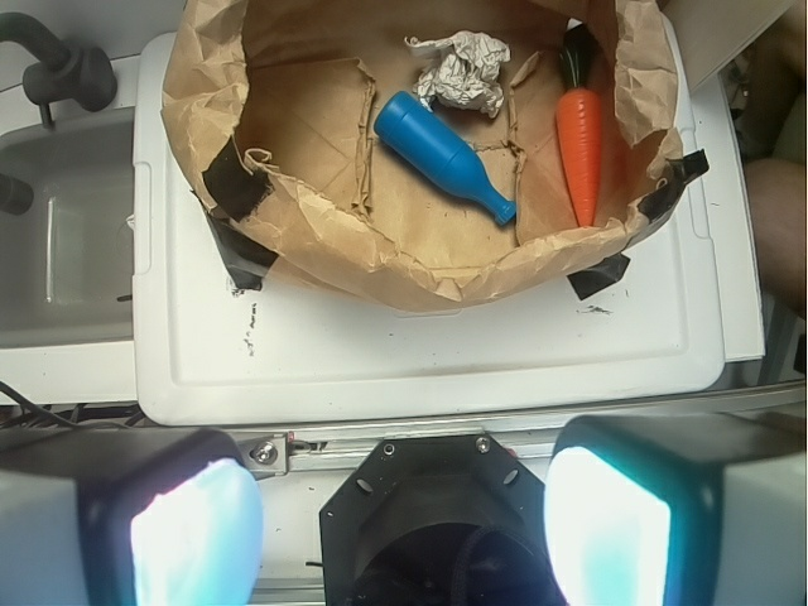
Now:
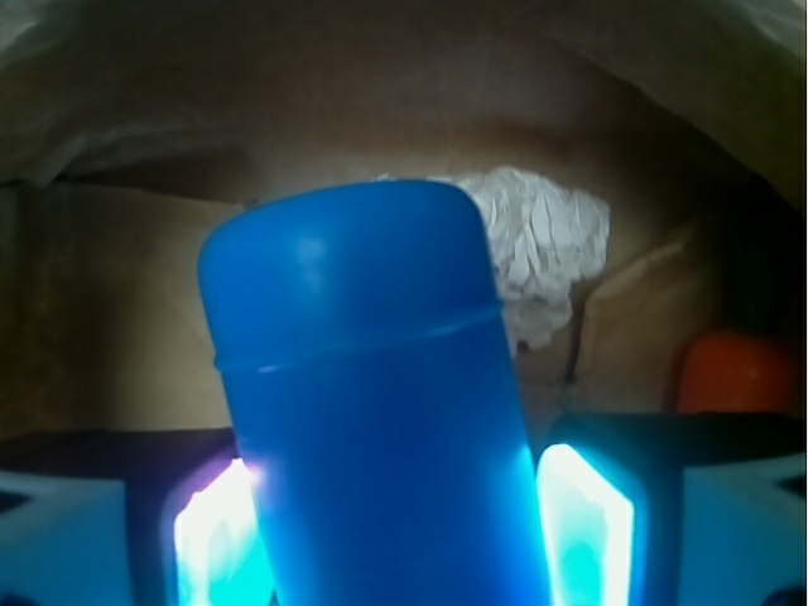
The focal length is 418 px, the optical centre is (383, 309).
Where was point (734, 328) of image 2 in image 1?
[570, 90]
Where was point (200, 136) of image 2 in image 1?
[327, 43]
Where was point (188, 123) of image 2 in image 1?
[324, 35]
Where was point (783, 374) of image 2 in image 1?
[593, 97]
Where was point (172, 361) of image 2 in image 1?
[307, 155]
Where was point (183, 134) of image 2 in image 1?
[320, 41]
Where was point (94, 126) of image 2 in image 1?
[280, 33]
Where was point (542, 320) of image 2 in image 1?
[491, 91]
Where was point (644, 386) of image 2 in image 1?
[544, 134]
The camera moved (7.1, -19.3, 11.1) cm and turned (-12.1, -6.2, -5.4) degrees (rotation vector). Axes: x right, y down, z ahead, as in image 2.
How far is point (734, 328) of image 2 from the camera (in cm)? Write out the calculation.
In image 1: (570, 90)
Lens distortion: too large to triangulate
Depth ≈ 11.1 cm
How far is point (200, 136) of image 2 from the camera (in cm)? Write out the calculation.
In image 1: (327, 43)
Lens distortion: too large to triangulate
Depth ≈ 13.6 cm
